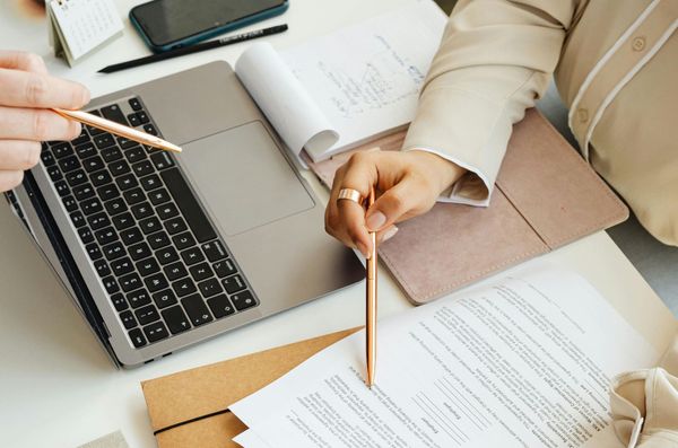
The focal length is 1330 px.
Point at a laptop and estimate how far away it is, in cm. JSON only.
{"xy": [180, 218], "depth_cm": 95.8}
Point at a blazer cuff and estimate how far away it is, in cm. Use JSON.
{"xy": [464, 184], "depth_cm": 99.6}
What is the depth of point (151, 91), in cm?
104.1
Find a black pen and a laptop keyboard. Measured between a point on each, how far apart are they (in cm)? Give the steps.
Black pen: at (193, 47), depth ≈ 107.8 cm
Laptop keyboard: at (144, 230), depth ≈ 95.0 cm
Difference across the image ≈ 14.9 cm
Depth difference = 107.8 - 95.0 = 12.8 cm
Distance = √(difference across the image² + depth difference²) = √(14.9² + 12.8²) = 19.6 cm
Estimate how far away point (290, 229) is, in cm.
96.1
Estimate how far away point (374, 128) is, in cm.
102.8
